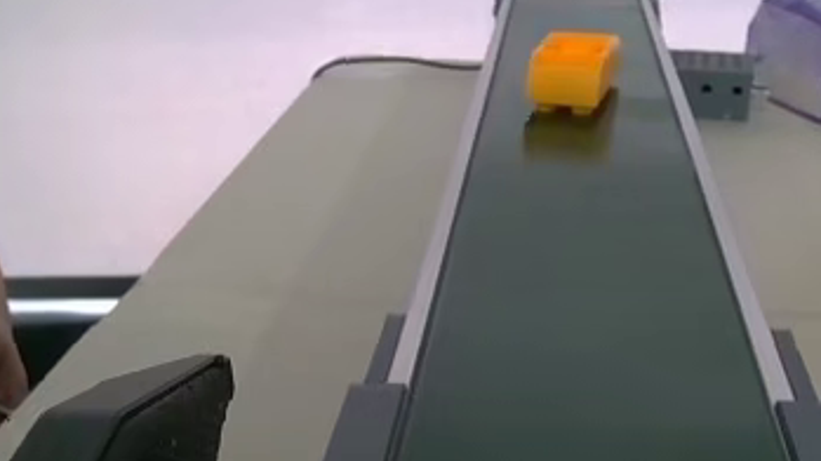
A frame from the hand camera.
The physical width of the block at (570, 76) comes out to 36 mm.
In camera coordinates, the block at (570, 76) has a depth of 392 mm.
